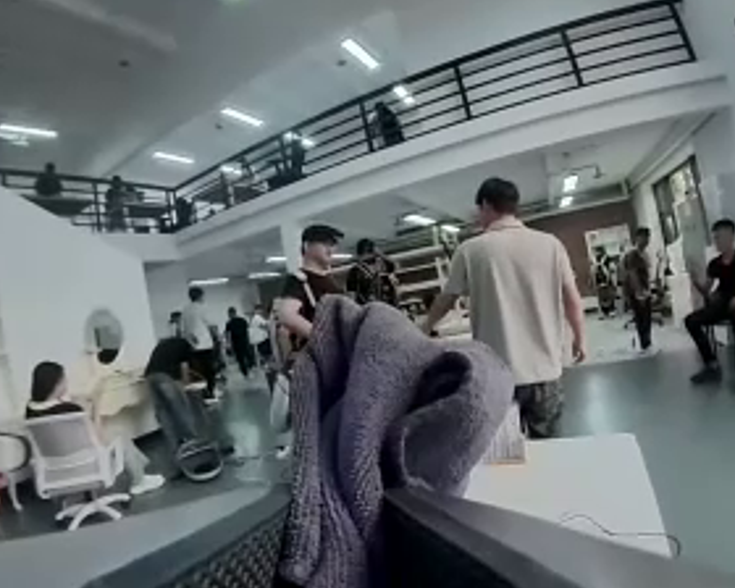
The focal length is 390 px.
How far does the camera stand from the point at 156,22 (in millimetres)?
4524

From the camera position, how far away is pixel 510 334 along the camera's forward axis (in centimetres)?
155.1

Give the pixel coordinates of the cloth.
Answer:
(358, 473)

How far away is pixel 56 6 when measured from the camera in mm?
3533

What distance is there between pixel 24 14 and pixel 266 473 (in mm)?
6209

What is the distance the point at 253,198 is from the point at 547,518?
18.165 feet

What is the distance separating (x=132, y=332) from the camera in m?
3.753

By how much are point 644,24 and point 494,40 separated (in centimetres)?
170.1

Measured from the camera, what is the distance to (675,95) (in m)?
3.147

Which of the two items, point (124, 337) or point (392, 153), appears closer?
point (124, 337)

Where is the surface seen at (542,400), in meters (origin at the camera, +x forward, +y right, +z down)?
(1.531, 0.716, 0.436)

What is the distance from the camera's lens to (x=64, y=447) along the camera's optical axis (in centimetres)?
194.3

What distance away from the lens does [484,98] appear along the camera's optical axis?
4.125 metres

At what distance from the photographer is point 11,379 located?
8.073 ft

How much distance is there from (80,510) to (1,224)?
7.945ft

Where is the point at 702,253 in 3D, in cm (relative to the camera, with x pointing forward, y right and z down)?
(364.9, 370.1, -43.2)

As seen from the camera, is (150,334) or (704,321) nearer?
(704,321)

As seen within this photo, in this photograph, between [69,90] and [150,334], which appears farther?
[69,90]
